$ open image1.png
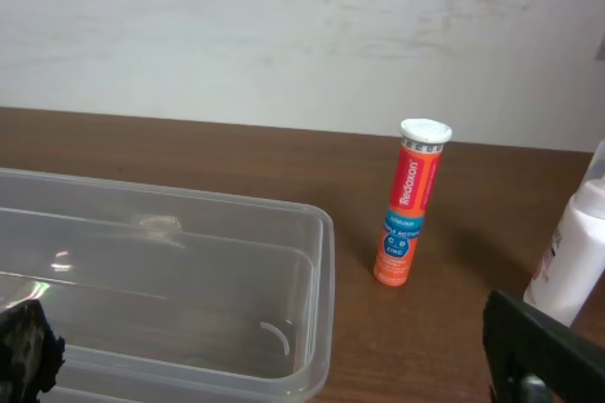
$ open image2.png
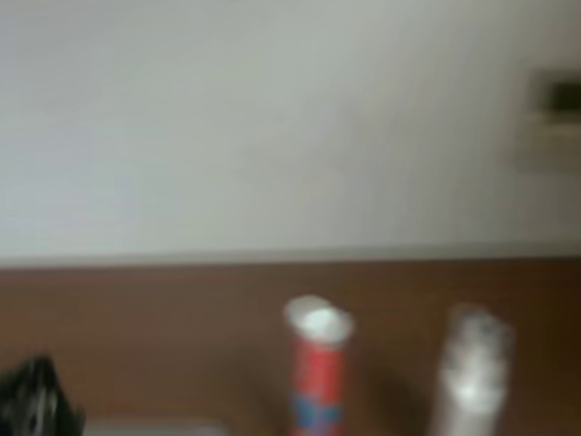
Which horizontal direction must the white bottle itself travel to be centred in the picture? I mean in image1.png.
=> Left
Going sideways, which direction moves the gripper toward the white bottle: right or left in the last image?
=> Right
